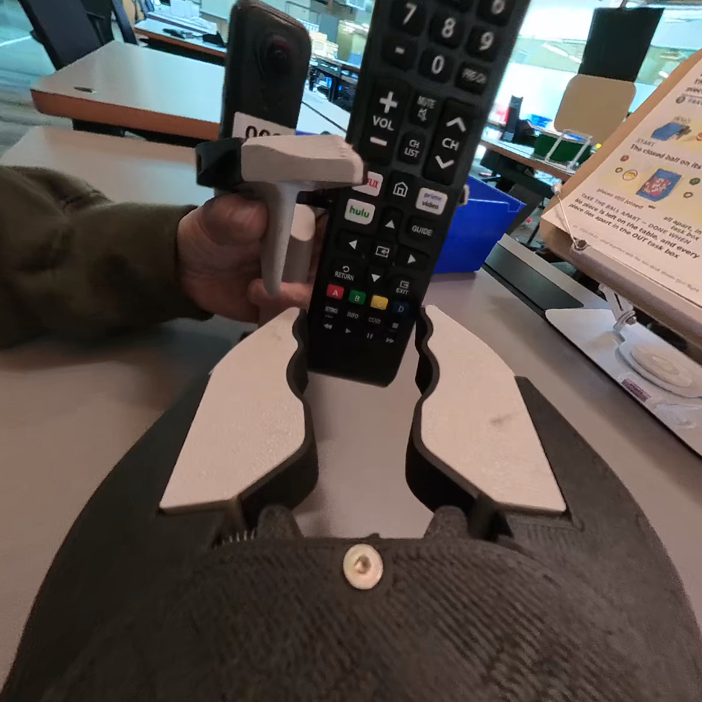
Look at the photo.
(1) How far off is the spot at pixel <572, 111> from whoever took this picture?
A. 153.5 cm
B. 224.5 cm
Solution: A
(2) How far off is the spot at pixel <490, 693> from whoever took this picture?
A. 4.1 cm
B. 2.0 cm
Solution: A
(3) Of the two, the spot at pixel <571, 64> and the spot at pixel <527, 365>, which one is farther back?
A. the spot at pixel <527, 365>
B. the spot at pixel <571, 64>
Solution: B
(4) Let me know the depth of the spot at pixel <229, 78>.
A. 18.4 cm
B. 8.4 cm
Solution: A
